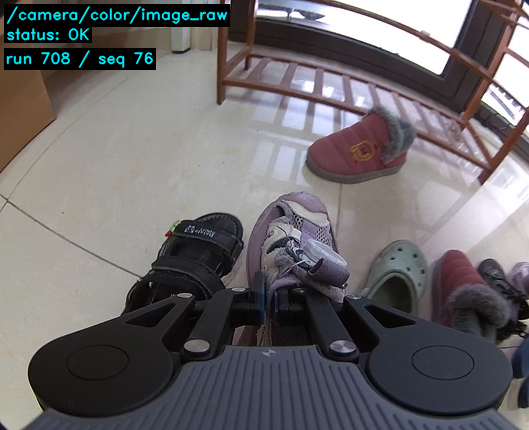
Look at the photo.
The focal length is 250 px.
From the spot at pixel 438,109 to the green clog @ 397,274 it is 61 cm.
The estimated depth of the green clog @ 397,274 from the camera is 23 cm.
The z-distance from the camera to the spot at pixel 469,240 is 36 cm.
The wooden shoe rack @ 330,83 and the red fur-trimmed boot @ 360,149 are 30 cm apart.
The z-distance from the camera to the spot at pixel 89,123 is 41 cm.
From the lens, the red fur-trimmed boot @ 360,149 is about 35 cm away.
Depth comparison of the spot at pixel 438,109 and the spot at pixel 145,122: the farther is the spot at pixel 438,109.
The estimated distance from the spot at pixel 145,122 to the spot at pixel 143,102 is 10 cm.
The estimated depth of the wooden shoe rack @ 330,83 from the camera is 55 cm.
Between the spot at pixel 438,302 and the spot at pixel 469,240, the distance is 18 cm.
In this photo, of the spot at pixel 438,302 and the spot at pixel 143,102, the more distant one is the spot at pixel 143,102.
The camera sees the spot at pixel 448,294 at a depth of 25 cm.
